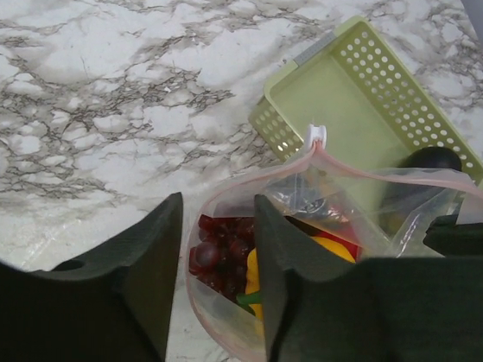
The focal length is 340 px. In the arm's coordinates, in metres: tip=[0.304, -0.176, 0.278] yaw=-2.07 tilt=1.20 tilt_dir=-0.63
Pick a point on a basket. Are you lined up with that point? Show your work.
Basket: pixel (348, 85)
Going straight down, the gripper lands at: (154, 240)
Gap right in the image ≈ 0.282 m
Gap up in the image ≈ 0.245 m
Image right, in the arm's axes = (cos(yaw), sin(yaw)) = (cos(-2.07), sin(-2.07)) = (-0.479, -0.878)
Image up, in the arm's axes = (-sin(yaw), cos(yaw)) = (0.878, -0.479)
Move = gap right × image right + gap up × image up = 0.282 × (-0.479, -0.878) + 0.245 × (0.878, -0.479) = (0.080, -0.365) m
Target = tip + move = (0.304, -0.176) + (0.080, -0.365) = (0.384, -0.541) m
Distance to move = √(0.080² + (-0.365)²) = 0.374 m
Lined up (within 0.02 m)? 0.374 ≥ 0.02, so no
